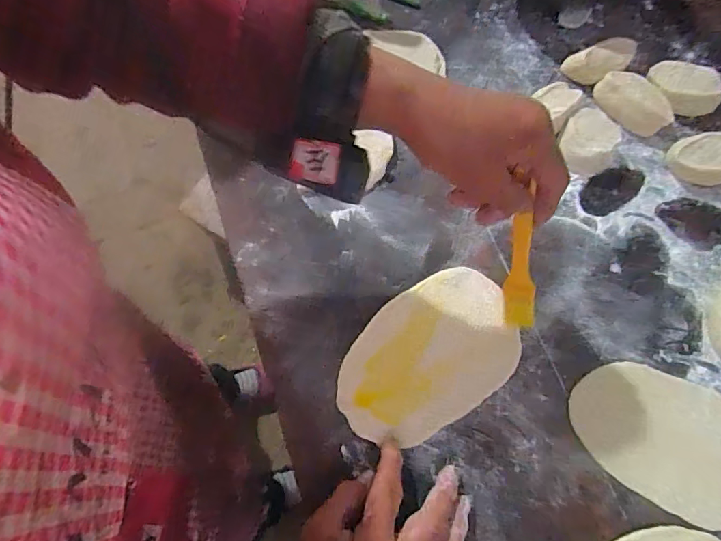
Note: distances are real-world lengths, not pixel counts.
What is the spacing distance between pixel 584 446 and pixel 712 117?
348 millimetres

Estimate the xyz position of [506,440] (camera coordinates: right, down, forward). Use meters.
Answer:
(0.113, 0.132, 0.363)

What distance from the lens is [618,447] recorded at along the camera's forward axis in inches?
14.15

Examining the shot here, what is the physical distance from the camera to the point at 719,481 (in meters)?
0.35

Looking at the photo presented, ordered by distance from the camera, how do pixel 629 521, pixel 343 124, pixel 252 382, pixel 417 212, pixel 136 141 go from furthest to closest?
pixel 136 141 > pixel 252 382 > pixel 417 212 > pixel 629 521 > pixel 343 124

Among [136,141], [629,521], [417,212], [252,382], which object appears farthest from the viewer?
[136,141]

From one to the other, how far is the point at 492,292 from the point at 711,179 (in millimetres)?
228

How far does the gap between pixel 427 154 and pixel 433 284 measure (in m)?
0.14

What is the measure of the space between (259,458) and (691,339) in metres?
0.50

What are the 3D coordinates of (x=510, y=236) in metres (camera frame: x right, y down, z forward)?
(0.133, -0.031, 0.415)

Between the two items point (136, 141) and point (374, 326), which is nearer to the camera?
point (374, 326)

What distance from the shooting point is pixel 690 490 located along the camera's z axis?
1.143 ft

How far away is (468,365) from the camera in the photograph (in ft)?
1.22

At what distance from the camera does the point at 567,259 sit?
0.41 meters

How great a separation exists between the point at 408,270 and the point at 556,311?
128 mm

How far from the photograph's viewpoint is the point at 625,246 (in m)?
0.41

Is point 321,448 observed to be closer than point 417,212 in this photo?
Yes

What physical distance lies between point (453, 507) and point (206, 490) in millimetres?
378

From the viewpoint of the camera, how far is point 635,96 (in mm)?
437

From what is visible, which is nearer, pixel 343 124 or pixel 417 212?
pixel 343 124

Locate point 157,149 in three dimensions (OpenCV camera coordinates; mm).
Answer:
(-540, -320, 1243)

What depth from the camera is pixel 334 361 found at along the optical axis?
0.38m

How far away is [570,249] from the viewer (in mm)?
410
